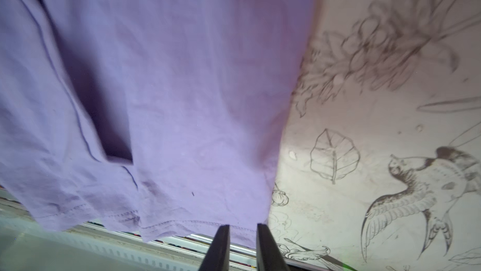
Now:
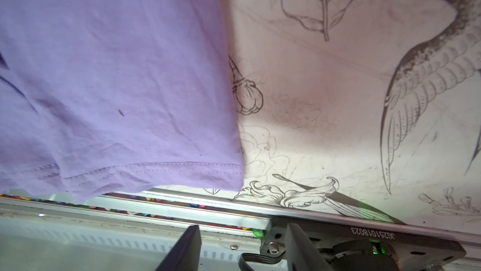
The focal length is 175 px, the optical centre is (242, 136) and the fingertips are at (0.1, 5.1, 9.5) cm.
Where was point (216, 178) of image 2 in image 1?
[245, 238]
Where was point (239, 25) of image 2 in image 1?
[283, 168]
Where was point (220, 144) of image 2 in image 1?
[253, 219]
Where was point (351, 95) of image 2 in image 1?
[345, 209]
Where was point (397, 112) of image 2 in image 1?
[372, 221]
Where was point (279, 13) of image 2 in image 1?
[308, 169]
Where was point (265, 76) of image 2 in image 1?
[293, 191]
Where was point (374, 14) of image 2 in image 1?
[362, 179]
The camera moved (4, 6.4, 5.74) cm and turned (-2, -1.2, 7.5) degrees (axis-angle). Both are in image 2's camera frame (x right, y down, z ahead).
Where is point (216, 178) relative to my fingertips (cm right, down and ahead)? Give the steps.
In image 1: (245, 238)
Lens distortion: small, but non-square pixels can throw off triangulation
Estimated depth: about 13.5 cm
Right of the camera: about -2.0 cm
Down from the camera: about 3.0 cm
Offset = (right, down, depth) - fingertips = (-2.0, 3.0, 13.5) - (0.1, 5.1, 9.5) = (-2.1, -2.1, 4.0) cm
Is that point where the fingertips would close? no
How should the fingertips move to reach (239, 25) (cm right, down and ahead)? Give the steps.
In image 1: (283, 168)
Lens distortion: small
With the camera's turn undone = (283, 168) rotated by (2, 1.2, -7.5) degrees = (290, 156)
Disparity in y = 156 - 25 = 131 px
Pixels from centre = 156 - 136 = 20 px
Depth = (focal length * move down - pixels from centre * move ahead) / disparity = (175 * 6.4 - 20 * 5.74) / 131 = (1120 - 114.8) / 131 = 1005.2 / 131 = 7.7 cm
Right of the camera: about -0.1 cm
Down from the camera: about -4.5 cm
Offset = (right, down, depth) - fingertips = (-0.1, -4.5, 7.7) - (0.1, 5.1, 9.5) = (-0.2, -9.6, -1.8) cm
Is that point where the fingertips would close? no
